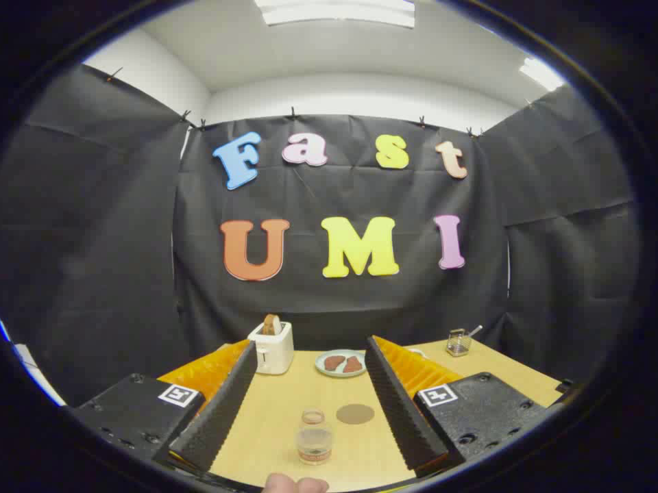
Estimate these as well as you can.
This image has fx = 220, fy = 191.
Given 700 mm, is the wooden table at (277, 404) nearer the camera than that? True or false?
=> True
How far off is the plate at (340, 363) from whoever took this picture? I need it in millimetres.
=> 686 mm
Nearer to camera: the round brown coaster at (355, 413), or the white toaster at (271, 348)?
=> The round brown coaster
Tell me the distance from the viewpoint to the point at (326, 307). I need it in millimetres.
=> 927 mm
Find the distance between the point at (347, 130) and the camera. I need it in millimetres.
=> 1126 mm
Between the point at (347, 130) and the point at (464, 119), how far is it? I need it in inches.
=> 40.6 in
